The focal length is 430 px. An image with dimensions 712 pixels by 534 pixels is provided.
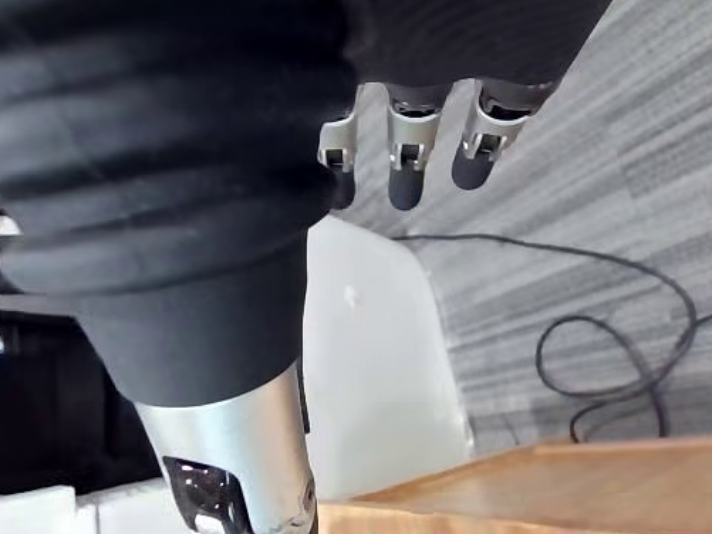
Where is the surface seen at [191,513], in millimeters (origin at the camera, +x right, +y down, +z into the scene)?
(-23, 35, 57)

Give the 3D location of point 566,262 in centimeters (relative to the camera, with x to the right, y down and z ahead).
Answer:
(31.4, -0.6, 66.7)

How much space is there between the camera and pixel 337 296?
70.7cm

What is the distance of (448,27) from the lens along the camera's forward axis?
6.6 cm

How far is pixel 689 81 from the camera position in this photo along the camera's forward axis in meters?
0.558

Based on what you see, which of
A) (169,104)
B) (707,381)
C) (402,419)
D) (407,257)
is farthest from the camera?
(407,257)

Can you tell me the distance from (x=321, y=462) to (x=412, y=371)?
9.84 inches

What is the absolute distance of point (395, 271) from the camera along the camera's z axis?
0.834 metres

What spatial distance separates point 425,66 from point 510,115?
0.071 meters

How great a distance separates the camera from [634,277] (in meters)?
0.590

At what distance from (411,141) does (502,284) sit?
0.636m

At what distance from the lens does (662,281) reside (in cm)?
56.3

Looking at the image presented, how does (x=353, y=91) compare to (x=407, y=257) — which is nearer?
(x=353, y=91)

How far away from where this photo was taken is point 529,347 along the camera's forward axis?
0.705m

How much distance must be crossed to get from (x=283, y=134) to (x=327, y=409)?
590 mm

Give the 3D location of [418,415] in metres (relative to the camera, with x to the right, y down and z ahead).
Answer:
(0.105, 0.248, 0.707)

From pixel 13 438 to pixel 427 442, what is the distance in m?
0.834

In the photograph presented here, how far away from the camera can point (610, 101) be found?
2.079 ft

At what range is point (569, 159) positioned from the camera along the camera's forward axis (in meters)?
0.674

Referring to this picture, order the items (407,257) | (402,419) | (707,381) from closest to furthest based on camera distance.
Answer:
(707,381) < (402,419) < (407,257)

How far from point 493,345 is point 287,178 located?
30.03 inches

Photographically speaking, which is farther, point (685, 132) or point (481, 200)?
point (481, 200)

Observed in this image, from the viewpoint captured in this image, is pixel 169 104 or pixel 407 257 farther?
pixel 407 257
